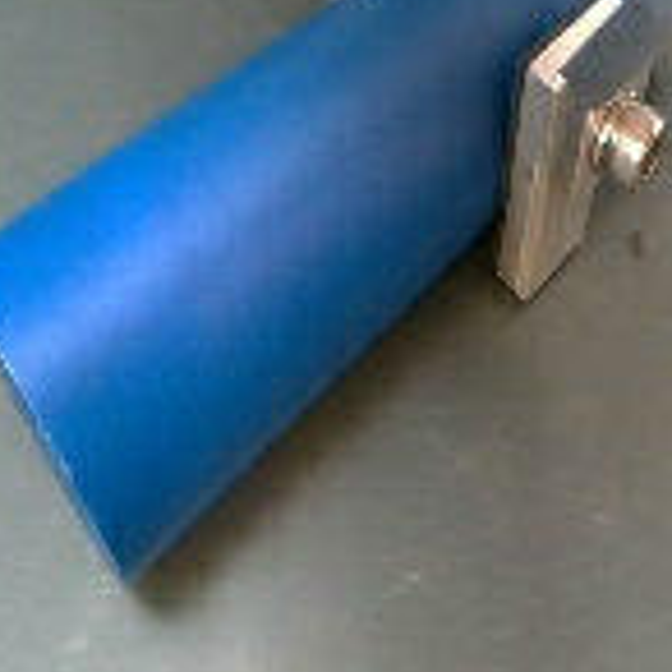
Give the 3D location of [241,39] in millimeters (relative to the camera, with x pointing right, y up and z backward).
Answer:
(-22, 53, -174)

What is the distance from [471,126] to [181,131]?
5.0 cm

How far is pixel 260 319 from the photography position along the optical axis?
0.11 metres

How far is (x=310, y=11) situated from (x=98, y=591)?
0.376 ft

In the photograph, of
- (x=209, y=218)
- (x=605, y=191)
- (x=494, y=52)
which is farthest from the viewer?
(x=605, y=191)

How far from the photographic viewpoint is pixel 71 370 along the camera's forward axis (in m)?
0.10

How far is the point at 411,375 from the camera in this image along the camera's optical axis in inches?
5.13

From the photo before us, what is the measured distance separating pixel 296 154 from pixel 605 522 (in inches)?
2.64

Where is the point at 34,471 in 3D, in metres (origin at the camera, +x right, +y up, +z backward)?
(-0.049, -0.017, -0.124)

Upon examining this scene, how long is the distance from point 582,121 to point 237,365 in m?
0.07

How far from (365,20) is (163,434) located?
0.205ft

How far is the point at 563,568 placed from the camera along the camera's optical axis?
0.11m

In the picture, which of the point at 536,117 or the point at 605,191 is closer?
the point at 536,117

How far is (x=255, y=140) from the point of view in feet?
0.36

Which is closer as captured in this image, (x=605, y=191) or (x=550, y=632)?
(x=550, y=632)

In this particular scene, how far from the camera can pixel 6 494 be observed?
12.2 cm

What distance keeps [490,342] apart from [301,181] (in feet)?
0.15

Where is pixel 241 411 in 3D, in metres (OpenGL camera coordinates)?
(-0.014, -0.008, -0.110)

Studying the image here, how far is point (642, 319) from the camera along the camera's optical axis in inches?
5.29

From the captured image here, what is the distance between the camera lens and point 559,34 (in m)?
0.12

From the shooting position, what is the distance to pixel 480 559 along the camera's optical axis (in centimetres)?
11.4

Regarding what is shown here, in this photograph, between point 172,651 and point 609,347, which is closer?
point 172,651

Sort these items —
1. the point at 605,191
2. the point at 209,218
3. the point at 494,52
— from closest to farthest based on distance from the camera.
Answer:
the point at 209,218 → the point at 494,52 → the point at 605,191
